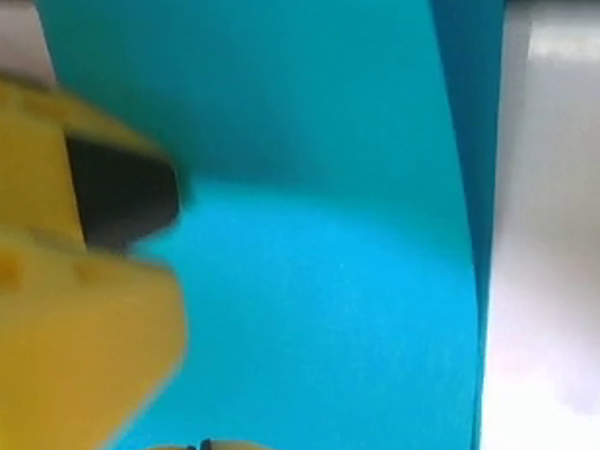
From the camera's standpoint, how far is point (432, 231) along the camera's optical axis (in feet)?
0.41

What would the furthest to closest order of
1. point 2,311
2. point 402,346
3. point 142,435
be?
point 142,435 > point 402,346 > point 2,311

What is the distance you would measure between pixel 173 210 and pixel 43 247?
4.8 cm

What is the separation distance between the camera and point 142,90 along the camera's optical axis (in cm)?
14.4

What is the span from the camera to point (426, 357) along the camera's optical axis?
0.429 ft

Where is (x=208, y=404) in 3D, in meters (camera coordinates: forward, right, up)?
(0.162, -0.019, -0.038)

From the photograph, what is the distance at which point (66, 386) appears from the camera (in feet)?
0.31

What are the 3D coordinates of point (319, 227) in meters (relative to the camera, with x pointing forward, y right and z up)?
(0.134, 0.003, 0.000)

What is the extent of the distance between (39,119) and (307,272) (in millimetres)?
57

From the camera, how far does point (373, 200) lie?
0.13m

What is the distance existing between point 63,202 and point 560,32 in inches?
3.52

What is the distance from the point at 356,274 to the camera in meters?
0.13

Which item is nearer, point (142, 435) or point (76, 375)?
point (76, 375)

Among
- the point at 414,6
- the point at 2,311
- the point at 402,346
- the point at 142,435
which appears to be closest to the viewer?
the point at 2,311

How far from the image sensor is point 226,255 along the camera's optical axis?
14.8 centimetres

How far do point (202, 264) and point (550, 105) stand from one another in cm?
7.1

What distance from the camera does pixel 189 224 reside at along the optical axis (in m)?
0.15

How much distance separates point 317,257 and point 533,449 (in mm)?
45

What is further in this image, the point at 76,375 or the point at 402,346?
the point at 402,346

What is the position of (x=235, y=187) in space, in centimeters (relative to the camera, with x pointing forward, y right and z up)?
(14.1, -1.2, 0.7)

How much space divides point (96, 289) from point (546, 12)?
71 mm

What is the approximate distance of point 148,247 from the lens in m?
0.16

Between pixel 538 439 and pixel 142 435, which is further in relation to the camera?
pixel 142 435
